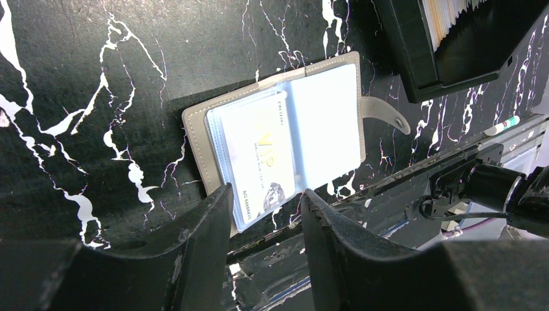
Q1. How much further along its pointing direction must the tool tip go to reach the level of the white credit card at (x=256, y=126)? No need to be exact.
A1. around 2 in

